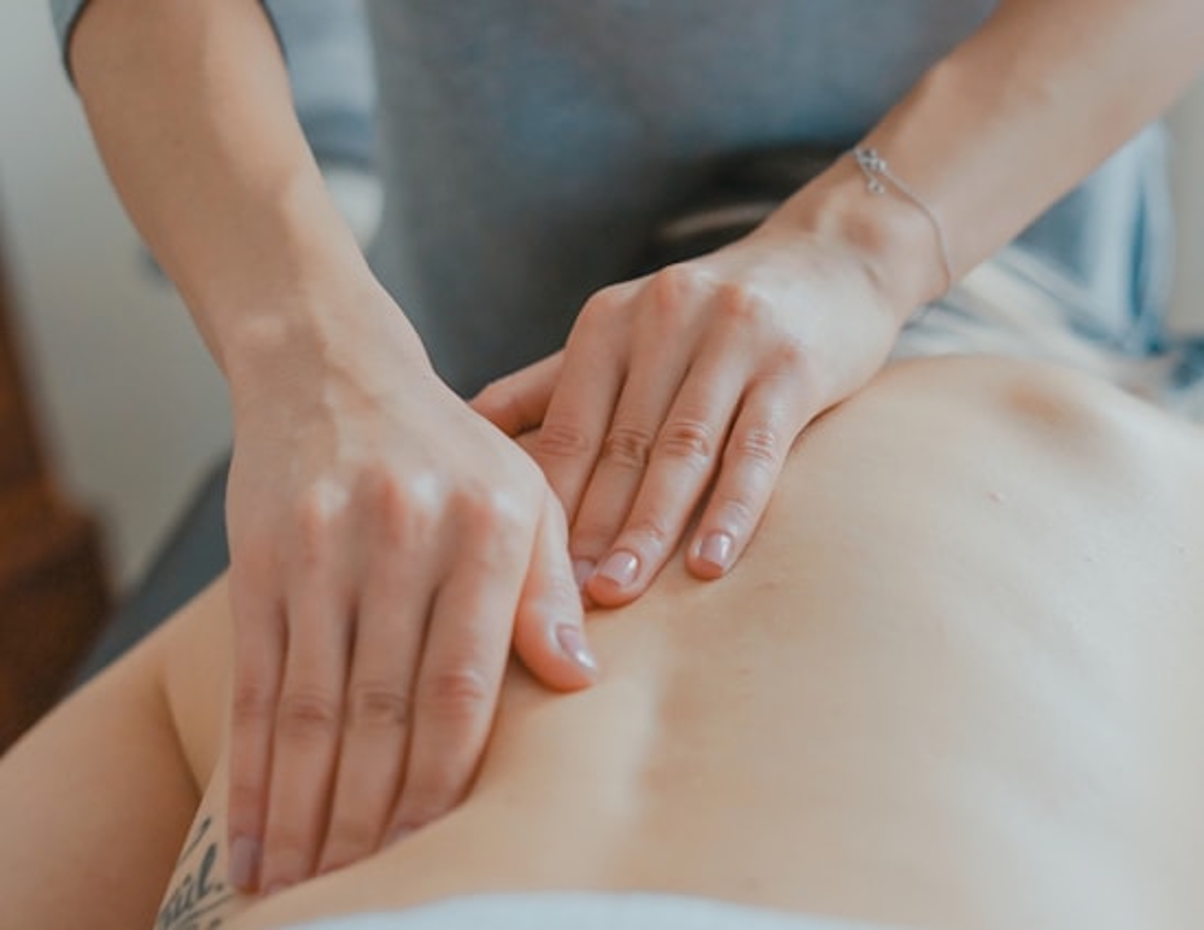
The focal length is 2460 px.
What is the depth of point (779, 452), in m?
0.696
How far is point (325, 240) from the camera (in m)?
0.740
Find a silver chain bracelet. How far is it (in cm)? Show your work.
Location: (900, 185)
Edges: (858, 145), (952, 284)
Size in pixels = √((952 - 858)² + (284 - 145)²) = 168 px
Real size ≈ 5.6 cm
Depth = focal length · real size / size in pixels = 2460 · 5.6 / 168 = 82.0 cm
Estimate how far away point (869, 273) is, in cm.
78.9
